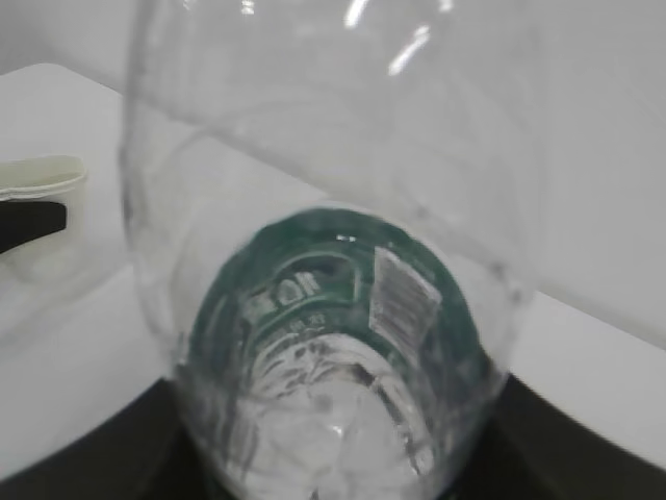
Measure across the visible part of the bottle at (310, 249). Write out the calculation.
Physical size ~ 38.7 cm
Edges: (133, 249), (534, 249)
Size in the image = 534 - 133 = 401 px
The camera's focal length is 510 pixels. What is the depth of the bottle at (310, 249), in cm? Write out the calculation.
Depth = focal length * physical size / size in the image = 510 * 38.7 / 401 = 49.2 cm
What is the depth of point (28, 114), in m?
0.693
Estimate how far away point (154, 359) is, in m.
0.413
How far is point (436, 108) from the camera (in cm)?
45.6
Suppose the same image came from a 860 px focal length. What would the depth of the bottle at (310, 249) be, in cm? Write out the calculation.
Depth = focal length * physical size / size in the image = 860 * 38.7 / 401 = 83.0 cm
